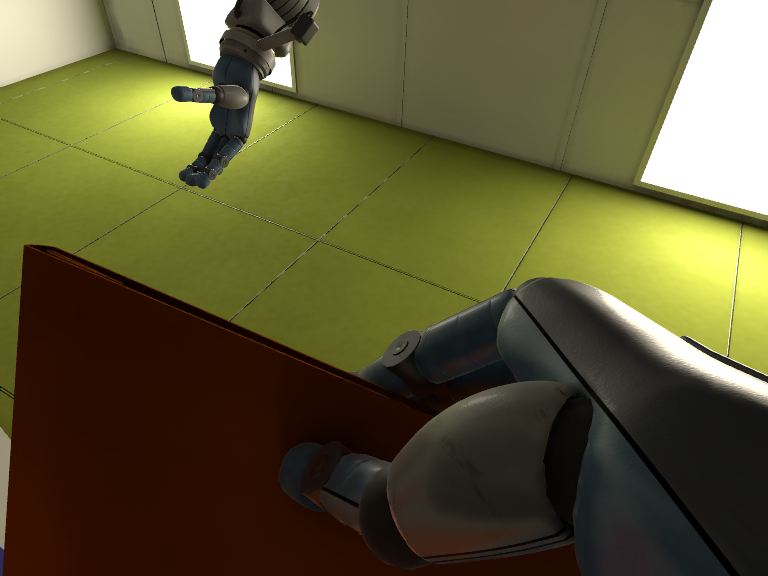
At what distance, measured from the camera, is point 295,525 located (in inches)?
6.07

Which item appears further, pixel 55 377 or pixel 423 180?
pixel 423 180

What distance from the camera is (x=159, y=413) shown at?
0.525 feet

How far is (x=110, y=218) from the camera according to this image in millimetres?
1574

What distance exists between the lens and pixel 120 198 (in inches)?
65.09

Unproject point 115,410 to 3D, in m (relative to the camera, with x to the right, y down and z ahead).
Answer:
(-0.083, 0.038, 0.165)

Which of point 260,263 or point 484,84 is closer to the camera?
point 260,263

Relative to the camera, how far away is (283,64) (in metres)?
2.172

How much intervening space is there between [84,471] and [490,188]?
169.0 cm

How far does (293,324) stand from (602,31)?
121.9cm

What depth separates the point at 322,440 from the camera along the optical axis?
145 millimetres

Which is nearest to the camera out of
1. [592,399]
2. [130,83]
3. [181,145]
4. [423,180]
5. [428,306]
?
[592,399]

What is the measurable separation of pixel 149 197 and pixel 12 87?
1.157 meters

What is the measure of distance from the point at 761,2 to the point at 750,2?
0.023 m

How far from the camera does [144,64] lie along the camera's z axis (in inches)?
97.57

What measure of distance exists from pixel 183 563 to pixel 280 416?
68 millimetres

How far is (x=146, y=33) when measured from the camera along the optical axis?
2.473 m

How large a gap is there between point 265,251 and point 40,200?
0.753 metres

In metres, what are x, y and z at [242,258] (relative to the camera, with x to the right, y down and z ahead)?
(-0.384, -0.080, 1.455)

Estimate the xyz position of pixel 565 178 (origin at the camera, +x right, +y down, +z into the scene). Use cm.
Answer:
(61.6, -37.1, 182.0)

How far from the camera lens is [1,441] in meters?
0.660

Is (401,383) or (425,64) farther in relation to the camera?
(425,64)

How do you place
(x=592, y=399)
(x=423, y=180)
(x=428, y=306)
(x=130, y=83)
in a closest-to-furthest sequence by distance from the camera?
(x=592, y=399)
(x=428, y=306)
(x=423, y=180)
(x=130, y=83)
